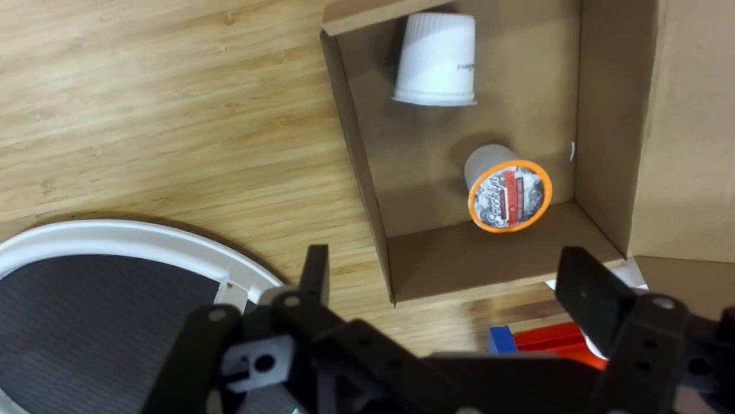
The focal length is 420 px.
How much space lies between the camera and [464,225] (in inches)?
12.59

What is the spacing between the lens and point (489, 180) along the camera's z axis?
0.827 ft

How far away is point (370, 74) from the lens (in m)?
0.263

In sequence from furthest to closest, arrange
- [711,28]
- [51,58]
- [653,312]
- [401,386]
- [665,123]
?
[51,58] > [665,123] > [711,28] > [653,312] > [401,386]

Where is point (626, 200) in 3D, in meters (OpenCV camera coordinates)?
(0.147, -0.005, 0.240)

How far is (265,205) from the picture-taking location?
31.0 centimetres

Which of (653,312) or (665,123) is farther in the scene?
(665,123)

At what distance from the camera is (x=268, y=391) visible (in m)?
0.391

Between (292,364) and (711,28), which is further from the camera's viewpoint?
(711,28)

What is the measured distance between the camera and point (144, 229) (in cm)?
29.8

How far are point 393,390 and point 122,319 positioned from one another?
32.9 centimetres

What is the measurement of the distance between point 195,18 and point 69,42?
3.03 inches

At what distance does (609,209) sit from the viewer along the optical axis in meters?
0.262

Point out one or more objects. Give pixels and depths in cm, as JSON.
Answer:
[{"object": "orange-rimmed can", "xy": [508, 196], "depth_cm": 25.7}, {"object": "white can", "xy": [436, 60], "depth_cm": 21.4}]

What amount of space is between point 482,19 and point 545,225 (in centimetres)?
14.5

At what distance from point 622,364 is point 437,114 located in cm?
21.5

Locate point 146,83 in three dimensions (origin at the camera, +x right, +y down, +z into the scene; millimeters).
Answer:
(-137, -78, 262)

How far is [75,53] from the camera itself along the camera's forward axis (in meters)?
0.251
